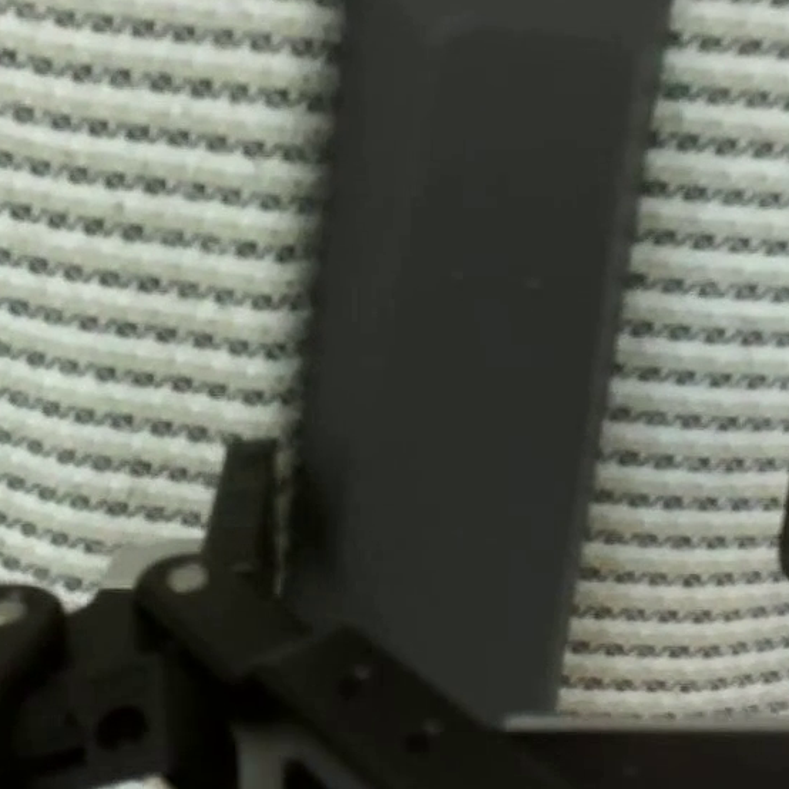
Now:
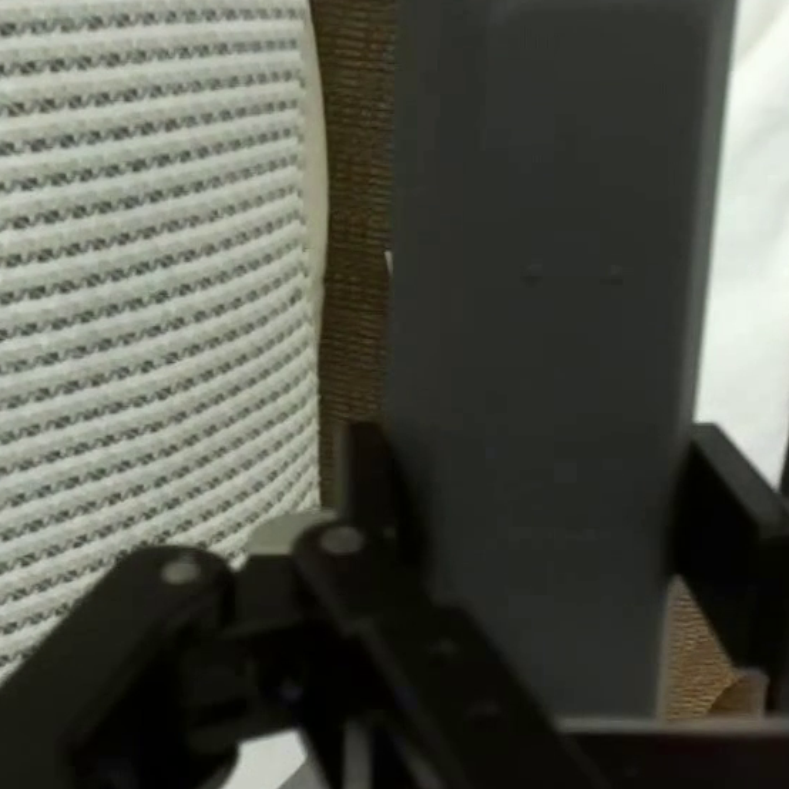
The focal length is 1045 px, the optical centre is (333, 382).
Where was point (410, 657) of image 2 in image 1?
on the gripper
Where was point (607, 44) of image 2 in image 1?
moved
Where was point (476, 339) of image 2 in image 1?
moved
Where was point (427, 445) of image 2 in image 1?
moved
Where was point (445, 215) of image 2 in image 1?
moved
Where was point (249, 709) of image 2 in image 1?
on the gripper
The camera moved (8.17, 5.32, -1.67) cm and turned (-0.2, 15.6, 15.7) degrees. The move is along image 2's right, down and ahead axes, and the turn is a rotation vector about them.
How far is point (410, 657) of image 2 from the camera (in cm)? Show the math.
In image 1: it moves with the camera, so can't triangulate
Depth by eye ≈ 9.5 cm
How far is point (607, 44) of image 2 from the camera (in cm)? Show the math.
In image 1: it moved, so can't triangulate
Depth by eye ≈ 13.0 cm
